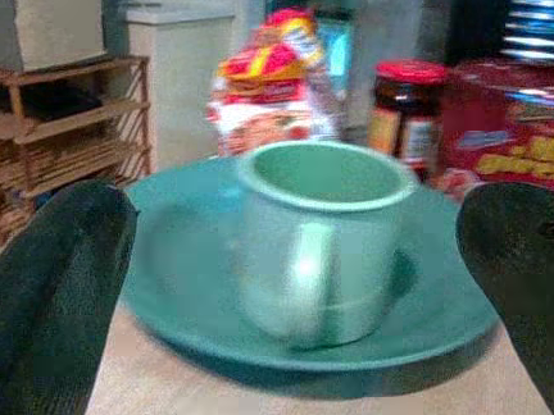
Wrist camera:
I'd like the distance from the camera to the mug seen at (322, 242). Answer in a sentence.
I'd say 8.3 in.
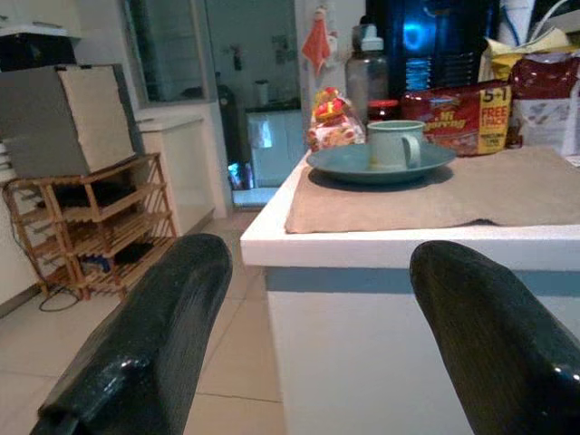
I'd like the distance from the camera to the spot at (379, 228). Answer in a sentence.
I'd say 15.3 in.
